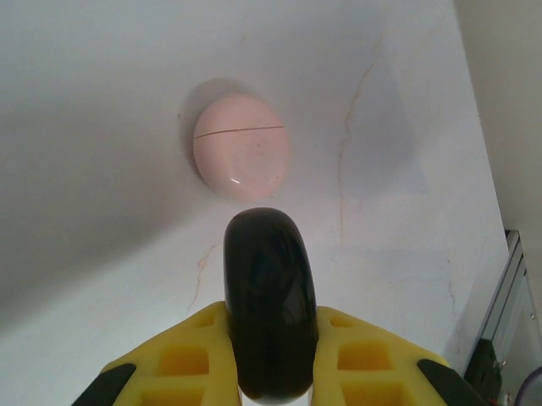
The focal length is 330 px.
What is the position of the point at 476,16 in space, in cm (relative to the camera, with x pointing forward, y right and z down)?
(41.1, 25.5, -23.1)

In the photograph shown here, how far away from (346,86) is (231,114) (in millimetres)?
120

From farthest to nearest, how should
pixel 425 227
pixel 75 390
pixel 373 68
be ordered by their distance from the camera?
pixel 425 227, pixel 373 68, pixel 75 390

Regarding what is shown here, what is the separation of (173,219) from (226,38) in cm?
9.4

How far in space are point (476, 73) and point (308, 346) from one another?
49.8cm

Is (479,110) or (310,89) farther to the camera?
(479,110)

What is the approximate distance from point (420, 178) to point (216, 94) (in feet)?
0.700

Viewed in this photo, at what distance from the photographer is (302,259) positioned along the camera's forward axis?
74mm

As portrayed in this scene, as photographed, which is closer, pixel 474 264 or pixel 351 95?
pixel 351 95

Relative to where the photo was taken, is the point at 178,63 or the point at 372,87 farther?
the point at 372,87

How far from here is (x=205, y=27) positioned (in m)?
0.158

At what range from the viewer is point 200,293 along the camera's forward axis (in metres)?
0.149

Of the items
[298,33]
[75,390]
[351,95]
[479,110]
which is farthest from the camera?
[479,110]

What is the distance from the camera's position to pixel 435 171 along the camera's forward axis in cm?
32.0

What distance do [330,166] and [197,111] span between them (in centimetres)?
9.7

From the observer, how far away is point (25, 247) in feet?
0.355

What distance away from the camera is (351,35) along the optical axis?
23.8cm

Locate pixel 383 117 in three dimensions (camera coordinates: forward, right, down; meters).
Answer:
(0.261, 0.088, -0.065)

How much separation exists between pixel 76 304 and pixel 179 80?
0.326 ft

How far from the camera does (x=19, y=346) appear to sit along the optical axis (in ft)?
0.348

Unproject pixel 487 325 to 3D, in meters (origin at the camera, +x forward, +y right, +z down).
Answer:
(0.394, 0.257, 0.149)

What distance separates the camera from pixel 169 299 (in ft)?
0.458

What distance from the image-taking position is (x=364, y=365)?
6.8 cm
